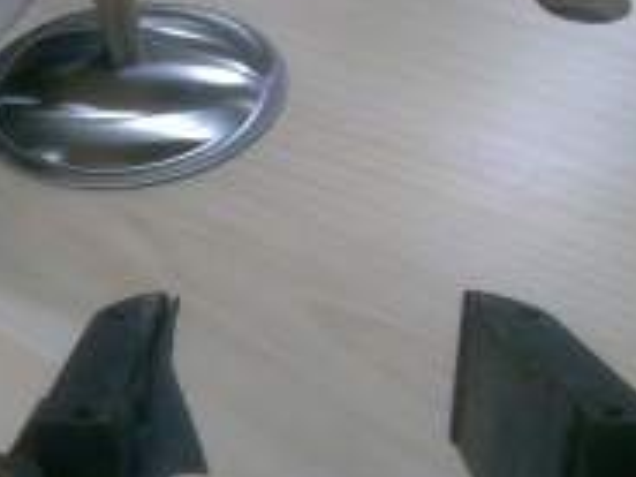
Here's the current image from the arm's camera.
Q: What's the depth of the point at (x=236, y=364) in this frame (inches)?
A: 9.7 in
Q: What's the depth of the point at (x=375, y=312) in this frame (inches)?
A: 10.4 in
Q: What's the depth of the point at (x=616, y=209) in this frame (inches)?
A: 12.0 in
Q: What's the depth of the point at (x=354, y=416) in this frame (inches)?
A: 9.2 in
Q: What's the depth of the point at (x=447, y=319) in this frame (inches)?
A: 10.4 in
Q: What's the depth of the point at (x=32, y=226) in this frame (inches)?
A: 11.3 in
